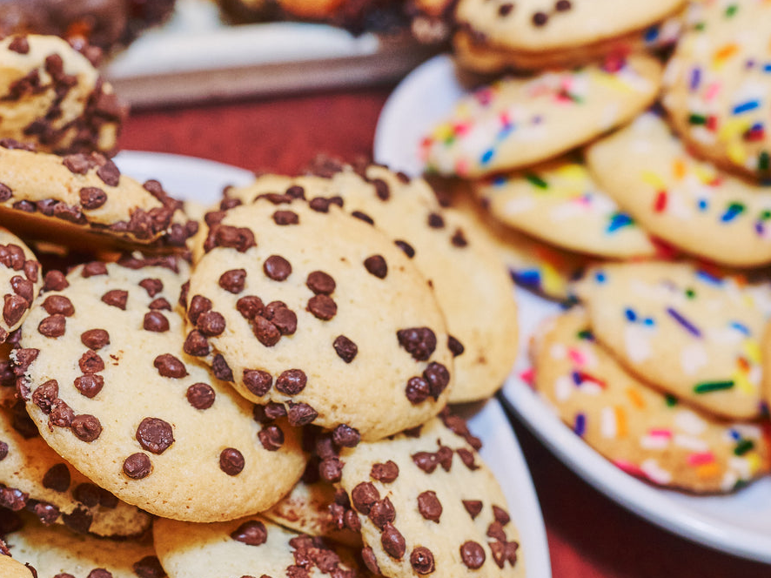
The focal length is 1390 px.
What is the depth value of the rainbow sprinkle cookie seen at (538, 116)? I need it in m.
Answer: 0.34 m
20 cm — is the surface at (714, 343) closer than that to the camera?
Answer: nope
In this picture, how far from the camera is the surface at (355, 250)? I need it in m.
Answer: 0.28 m
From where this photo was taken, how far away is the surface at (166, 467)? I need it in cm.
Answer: 26 cm
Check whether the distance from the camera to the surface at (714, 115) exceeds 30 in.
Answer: nope
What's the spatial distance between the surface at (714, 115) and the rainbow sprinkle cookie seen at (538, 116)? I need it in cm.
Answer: 4 cm
